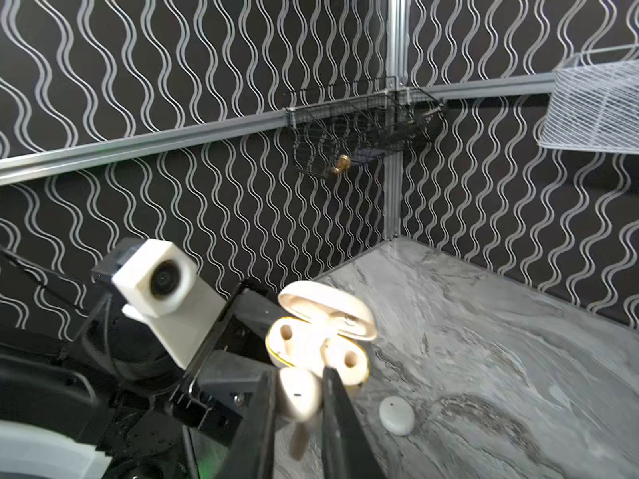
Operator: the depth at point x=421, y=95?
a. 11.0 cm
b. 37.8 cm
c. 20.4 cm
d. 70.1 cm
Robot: d
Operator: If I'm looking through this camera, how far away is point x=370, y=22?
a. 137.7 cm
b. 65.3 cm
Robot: b
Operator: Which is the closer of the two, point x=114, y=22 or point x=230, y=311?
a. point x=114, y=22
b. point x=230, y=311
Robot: b
